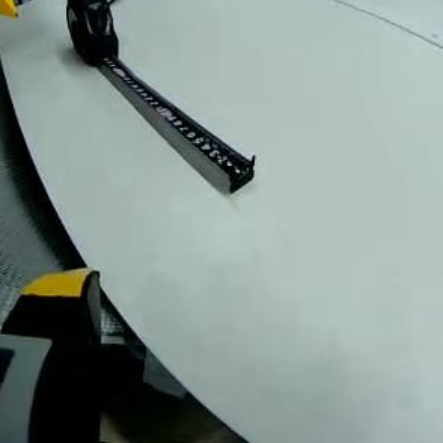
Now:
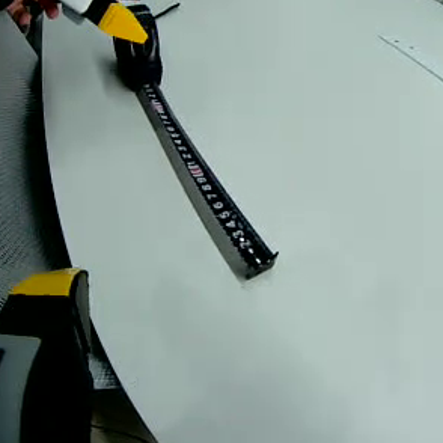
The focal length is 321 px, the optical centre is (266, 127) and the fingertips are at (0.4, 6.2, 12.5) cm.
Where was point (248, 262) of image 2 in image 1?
[230, 175]
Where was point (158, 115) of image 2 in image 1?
[122, 79]
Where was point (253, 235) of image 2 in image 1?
[229, 151]
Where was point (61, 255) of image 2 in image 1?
[55, 226]
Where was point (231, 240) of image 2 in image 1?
[209, 160]
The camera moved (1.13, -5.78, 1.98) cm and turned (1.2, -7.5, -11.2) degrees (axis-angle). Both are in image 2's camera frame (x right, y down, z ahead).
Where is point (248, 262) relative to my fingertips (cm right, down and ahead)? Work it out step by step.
Same point in image 1: (230, 175)
Lens distortion: too large to triangulate
Depth by eye ≈ 21.3 cm
Right of the camera ≈ -1.2 cm
Down from the camera ≈ 9.6 cm
From the fingertips = (right, down, depth) − fingertips = (-1.2, 9.6, 21.3) − (0.4, 6.2, 12.5) = (-1.6, 3.4, 8.8) cm
Would closing now pinch that exact spot? no
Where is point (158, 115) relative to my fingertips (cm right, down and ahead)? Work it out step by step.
Same point in image 1: (122, 79)
Lens distortion: too large to triangulate
Depth by eye ≈ 31.7 cm
Right of the camera ≈ -11.0 cm
Down from the camera ≈ -1.3 cm
From the fingertips = (right, down, depth) − fingertips = (-11.0, -1.3, 31.7) − (0.4, 6.2, 12.5) = (-11.4, -7.5, 19.2) cm
Would closing now pinch that exact spot? no
